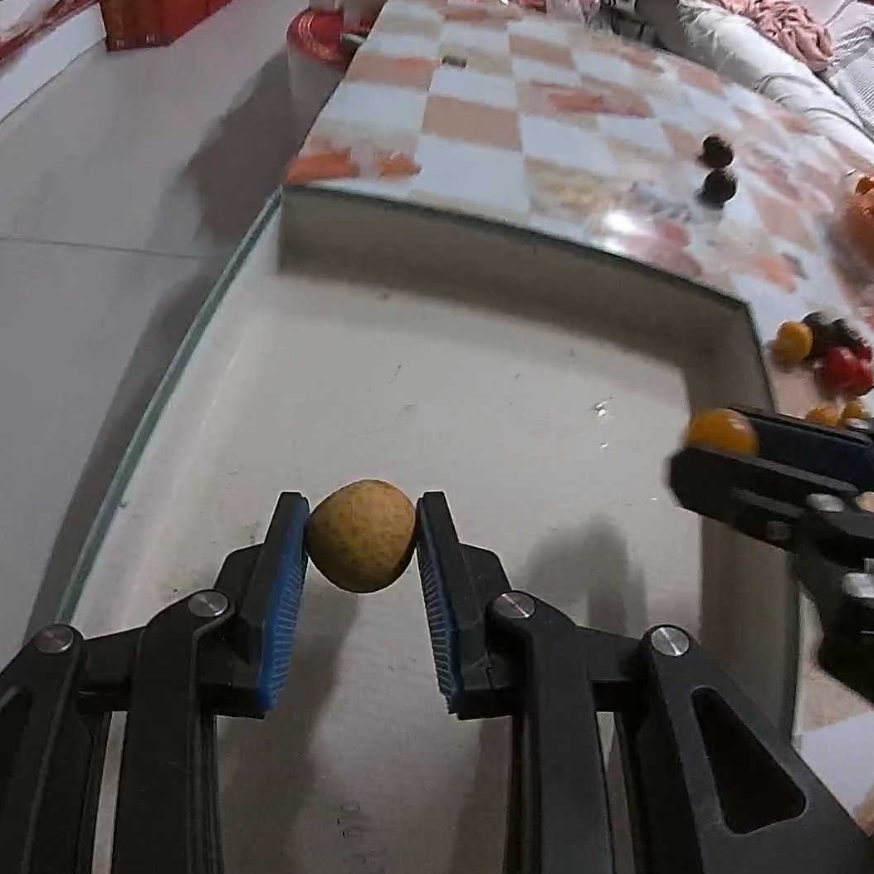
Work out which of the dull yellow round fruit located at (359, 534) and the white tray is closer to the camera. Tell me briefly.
The dull yellow round fruit is nearer the lens.
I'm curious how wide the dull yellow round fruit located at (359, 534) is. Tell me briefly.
Approximately 0.025 metres.
